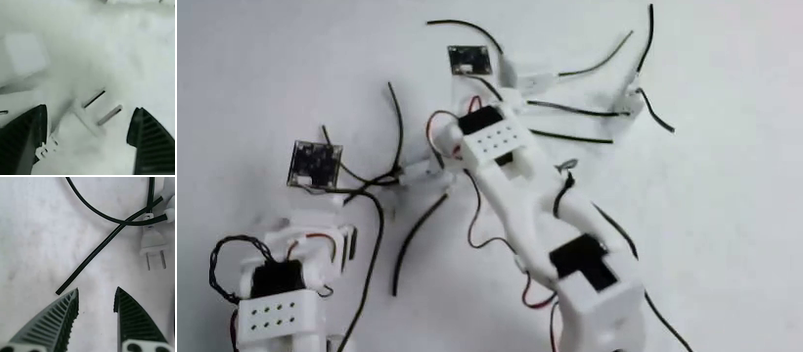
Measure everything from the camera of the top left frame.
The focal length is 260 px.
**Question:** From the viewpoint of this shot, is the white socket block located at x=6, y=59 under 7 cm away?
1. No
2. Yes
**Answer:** 1

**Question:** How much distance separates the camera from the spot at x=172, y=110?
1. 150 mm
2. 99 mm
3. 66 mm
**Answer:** 1

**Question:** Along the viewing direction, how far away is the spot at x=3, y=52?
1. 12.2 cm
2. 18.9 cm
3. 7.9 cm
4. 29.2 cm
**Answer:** 1

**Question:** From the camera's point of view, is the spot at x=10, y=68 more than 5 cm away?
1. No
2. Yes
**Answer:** 2

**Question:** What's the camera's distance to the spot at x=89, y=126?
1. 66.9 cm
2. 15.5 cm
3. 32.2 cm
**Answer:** 2

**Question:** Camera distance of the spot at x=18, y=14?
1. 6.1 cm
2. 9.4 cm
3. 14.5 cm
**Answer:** 3

